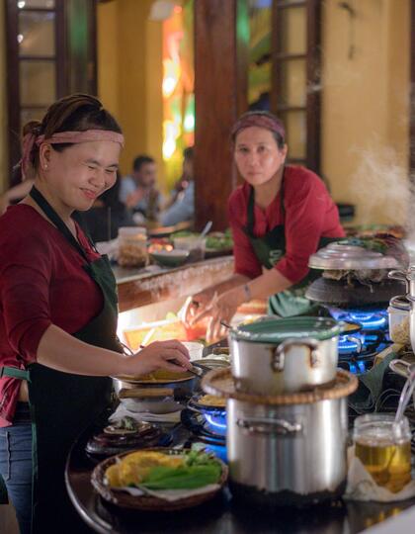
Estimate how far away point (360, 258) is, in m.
3.990
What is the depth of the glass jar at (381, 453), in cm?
221.7
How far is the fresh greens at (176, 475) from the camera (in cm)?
220.3
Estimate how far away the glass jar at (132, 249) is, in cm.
571.5
